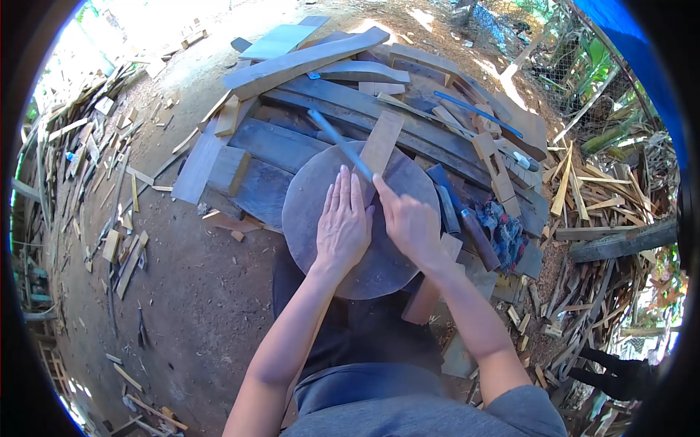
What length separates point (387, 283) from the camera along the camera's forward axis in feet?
1.249

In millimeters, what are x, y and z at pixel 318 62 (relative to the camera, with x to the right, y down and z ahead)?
(-91, -426, 495)

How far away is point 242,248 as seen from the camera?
3.467 ft

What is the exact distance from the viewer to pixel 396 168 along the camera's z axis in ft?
1.344

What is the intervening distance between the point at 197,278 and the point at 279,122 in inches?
39.66

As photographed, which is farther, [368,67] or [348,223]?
[368,67]

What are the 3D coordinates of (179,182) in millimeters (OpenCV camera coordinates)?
(-409, -87, 409)

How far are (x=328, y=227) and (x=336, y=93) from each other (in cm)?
34.7

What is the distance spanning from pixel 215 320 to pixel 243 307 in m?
0.209

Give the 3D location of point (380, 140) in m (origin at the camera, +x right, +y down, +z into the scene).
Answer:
(0.053, -0.148, 0.401)

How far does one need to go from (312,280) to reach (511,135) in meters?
0.681

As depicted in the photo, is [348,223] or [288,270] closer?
[348,223]

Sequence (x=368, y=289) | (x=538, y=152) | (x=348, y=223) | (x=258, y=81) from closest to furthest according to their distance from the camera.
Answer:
(x=348, y=223), (x=368, y=289), (x=258, y=81), (x=538, y=152)

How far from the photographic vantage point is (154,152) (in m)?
1.157

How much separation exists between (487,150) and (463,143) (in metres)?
0.069

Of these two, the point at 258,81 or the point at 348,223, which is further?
the point at 258,81

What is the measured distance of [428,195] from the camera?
401 millimetres

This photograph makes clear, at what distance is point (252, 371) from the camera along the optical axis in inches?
9.06

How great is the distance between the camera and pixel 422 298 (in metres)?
0.375

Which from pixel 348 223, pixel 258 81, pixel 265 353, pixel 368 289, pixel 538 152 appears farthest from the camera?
pixel 538 152

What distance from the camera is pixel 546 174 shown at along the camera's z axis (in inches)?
49.86

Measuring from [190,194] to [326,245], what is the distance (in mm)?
340

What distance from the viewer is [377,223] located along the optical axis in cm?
38.7
